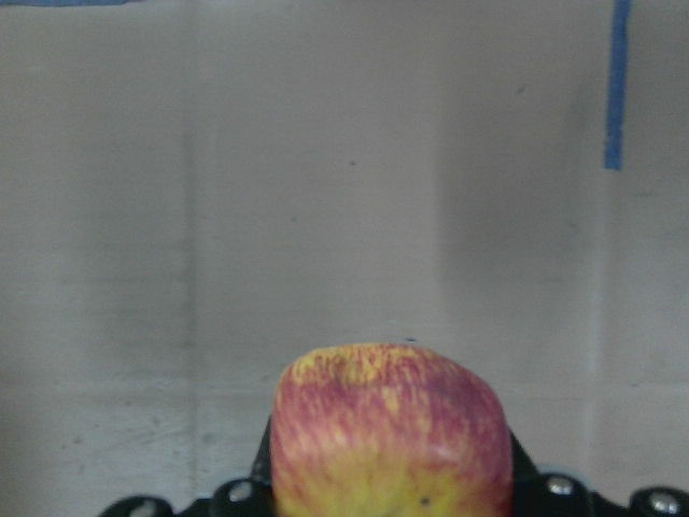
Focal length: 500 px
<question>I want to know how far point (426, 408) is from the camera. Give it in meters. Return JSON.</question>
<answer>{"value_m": 0.128}</answer>
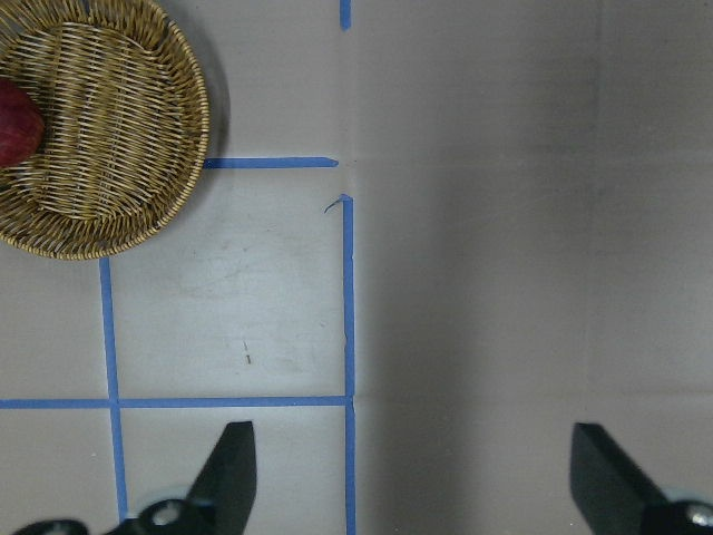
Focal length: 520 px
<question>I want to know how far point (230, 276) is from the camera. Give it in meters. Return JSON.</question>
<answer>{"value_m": 0.510}</answer>
